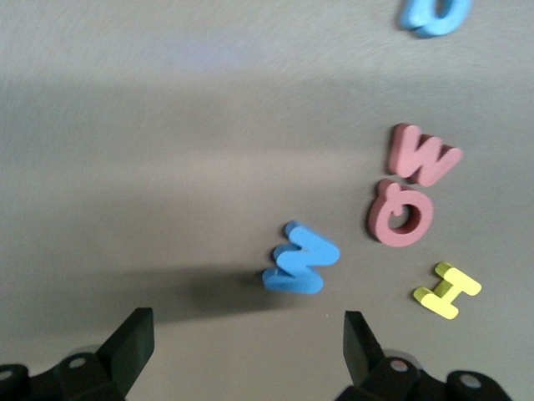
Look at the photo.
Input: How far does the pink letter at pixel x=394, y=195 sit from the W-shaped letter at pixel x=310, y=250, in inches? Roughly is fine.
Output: About 2 inches
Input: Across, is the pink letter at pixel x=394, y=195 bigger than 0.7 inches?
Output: Yep
